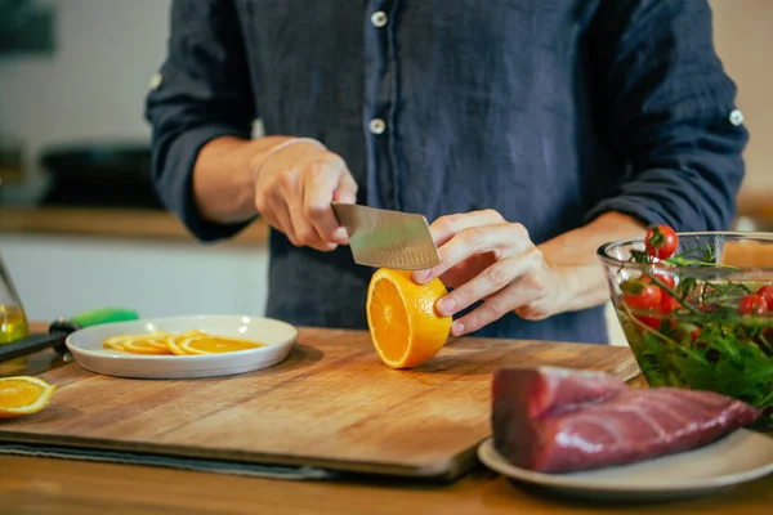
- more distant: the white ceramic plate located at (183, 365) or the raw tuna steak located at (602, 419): The white ceramic plate.
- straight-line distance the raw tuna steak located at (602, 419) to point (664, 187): 0.5 meters.
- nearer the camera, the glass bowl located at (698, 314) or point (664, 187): The glass bowl located at (698, 314).
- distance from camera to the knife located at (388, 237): 1.3 meters.
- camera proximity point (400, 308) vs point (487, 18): Point (400, 308).
